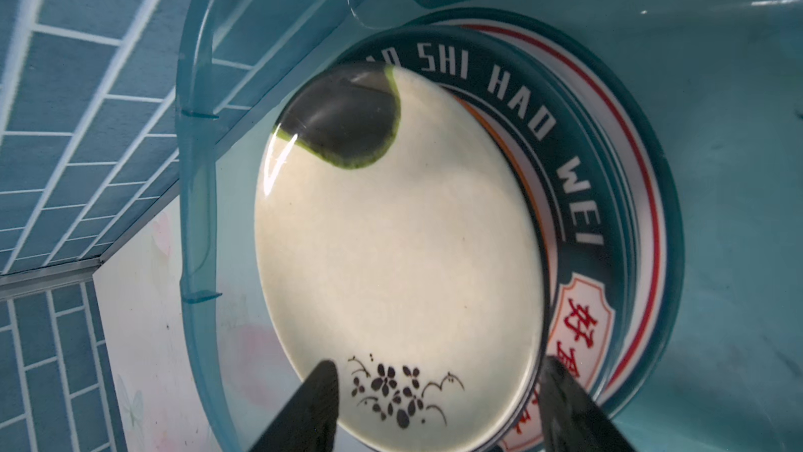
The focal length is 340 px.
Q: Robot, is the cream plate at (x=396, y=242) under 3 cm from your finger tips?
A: No.
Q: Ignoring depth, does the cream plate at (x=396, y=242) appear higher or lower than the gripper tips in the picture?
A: Higher.
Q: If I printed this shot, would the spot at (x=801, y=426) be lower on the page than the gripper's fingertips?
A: Yes.
